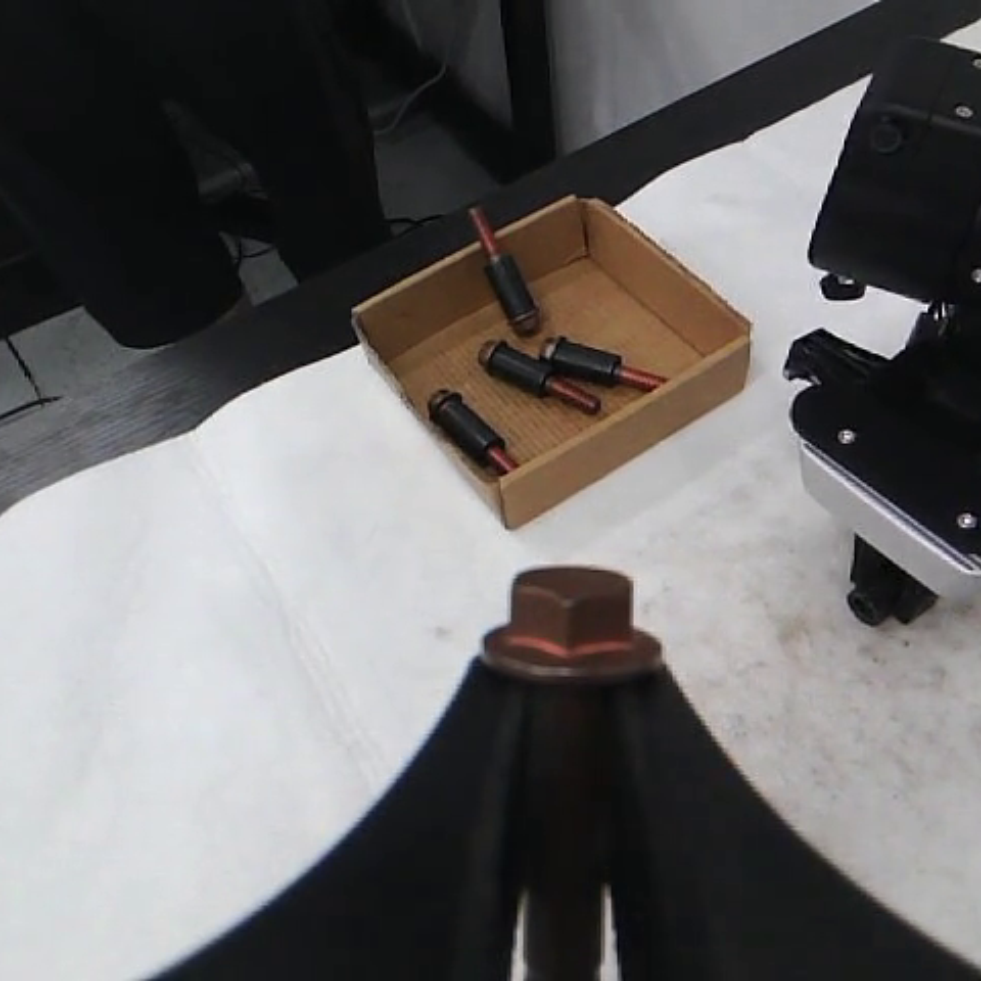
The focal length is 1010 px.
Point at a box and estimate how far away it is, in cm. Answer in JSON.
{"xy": [638, 440], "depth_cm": 49.9}
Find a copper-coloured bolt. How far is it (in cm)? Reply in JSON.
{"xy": [573, 622], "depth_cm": 10.9}
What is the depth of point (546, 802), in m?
0.108
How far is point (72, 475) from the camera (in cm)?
54.2
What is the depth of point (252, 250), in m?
1.761
